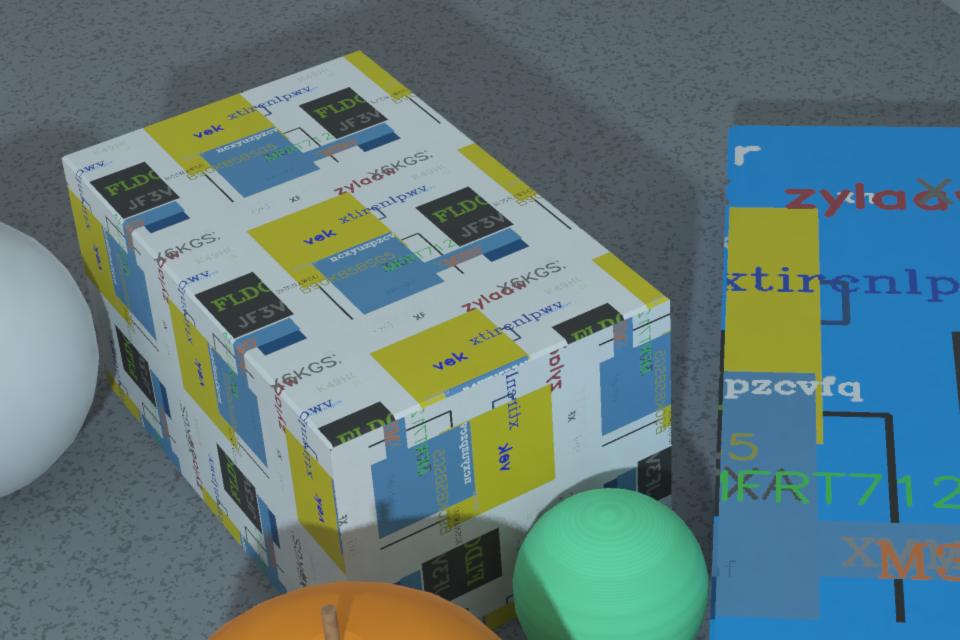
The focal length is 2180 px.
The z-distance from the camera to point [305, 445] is 42 cm.
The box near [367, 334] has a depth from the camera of 44 cm.
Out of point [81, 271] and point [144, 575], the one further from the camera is point [81, 271].
